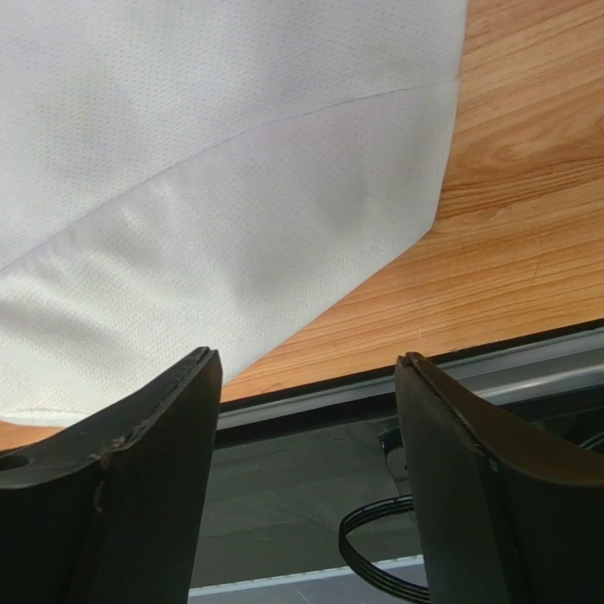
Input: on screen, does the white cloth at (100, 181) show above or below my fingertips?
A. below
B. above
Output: B. above
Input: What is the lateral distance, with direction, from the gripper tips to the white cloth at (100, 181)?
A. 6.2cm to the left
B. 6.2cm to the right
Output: A. 6.2cm to the left
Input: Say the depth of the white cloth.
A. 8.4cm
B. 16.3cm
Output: B. 16.3cm
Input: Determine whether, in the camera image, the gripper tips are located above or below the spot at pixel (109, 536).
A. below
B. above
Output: B. above
